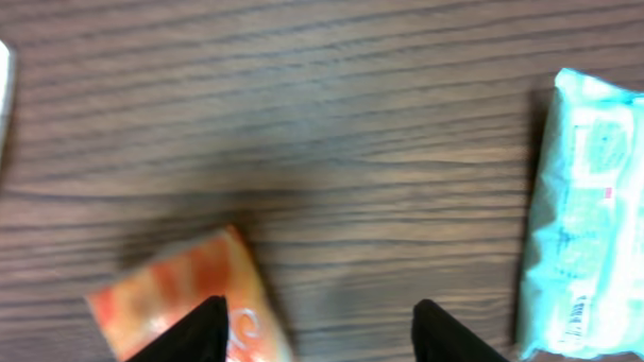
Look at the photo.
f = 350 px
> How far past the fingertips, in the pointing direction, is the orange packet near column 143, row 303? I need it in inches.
0.6 in
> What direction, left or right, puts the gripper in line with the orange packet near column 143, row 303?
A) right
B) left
B) left
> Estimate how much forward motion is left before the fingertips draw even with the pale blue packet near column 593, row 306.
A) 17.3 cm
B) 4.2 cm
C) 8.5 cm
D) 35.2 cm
B) 4.2 cm
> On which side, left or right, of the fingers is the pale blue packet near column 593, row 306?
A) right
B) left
A) right
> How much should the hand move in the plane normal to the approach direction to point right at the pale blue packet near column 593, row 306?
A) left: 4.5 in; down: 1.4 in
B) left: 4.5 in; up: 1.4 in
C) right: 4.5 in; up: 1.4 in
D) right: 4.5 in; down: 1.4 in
D) right: 4.5 in; down: 1.4 in
